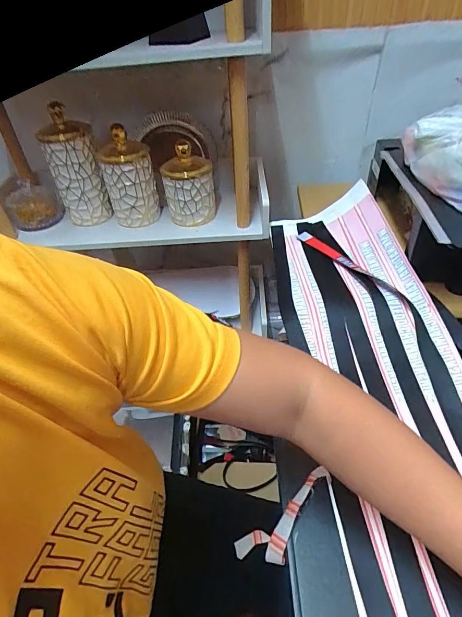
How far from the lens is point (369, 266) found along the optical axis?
637mm

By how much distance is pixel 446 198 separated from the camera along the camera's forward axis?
0.54 m

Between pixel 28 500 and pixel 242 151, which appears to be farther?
pixel 242 151

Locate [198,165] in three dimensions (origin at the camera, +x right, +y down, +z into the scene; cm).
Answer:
(-6.8, -29.8, 77.5)

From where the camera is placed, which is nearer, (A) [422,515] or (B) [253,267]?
(A) [422,515]

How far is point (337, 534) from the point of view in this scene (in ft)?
1.22

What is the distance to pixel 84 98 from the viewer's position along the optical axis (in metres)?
1.02

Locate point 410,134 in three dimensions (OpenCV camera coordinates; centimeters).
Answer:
(28.7, -27.8, 59.3)

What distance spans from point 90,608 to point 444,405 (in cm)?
44.0

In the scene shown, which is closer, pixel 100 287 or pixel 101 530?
pixel 100 287

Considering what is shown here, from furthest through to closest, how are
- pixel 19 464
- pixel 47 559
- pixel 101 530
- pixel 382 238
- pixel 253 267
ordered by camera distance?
pixel 253 267 → pixel 382 238 → pixel 101 530 → pixel 47 559 → pixel 19 464

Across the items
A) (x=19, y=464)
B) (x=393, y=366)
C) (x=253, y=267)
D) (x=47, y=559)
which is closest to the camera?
(x=19, y=464)

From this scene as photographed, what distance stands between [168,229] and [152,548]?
25.25 inches

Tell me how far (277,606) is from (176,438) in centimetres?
40.2

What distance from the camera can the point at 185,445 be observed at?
894mm

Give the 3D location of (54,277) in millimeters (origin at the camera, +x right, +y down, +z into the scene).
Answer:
(-106, -18, 222)

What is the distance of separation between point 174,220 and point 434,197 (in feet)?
1.65

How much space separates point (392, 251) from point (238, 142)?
1.554ft

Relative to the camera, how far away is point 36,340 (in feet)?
0.68

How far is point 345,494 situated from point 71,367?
317 millimetres

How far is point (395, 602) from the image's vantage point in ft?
1.09

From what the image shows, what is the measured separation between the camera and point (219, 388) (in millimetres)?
280

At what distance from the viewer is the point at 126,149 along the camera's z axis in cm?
77.7
